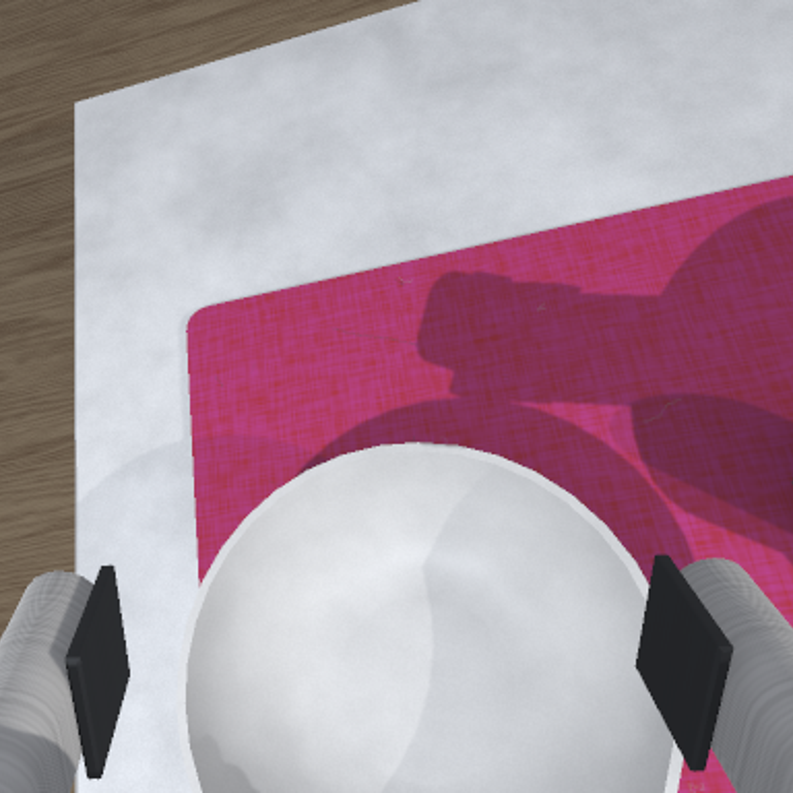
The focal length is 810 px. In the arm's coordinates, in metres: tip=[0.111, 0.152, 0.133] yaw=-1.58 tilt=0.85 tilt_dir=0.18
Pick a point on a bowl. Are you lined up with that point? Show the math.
Bowl: at (420, 639)
Going straight down, the gripper lands at: (447, 683)
Offset right in the image: about -0.008 m
Offset up in the image: about 0.014 m
Image right, in the arm's axes = (cos(yaw), sin(yaw)) = (cos(-1.58), sin(-1.58)) = (-0.009, -1.000)
Image up, in the arm's axes = (-sin(yaw), cos(yaw)) = (1.000, -0.009)
Move = offset right * image right + offset up * image up = -0.008 * (-0.009, -1.000) + 0.014 * (1.000, -0.009) = (0.014, 0.008) m
Target = tip + move = (0.111, 0.152) + (0.014, 0.008) = (0.125, 0.160) m
Distance to move = sqrt(0.014^2 + 0.008^2) = 0.016 m
Lined up (within 0.02 m)? 0.016 < 0.02, so yes
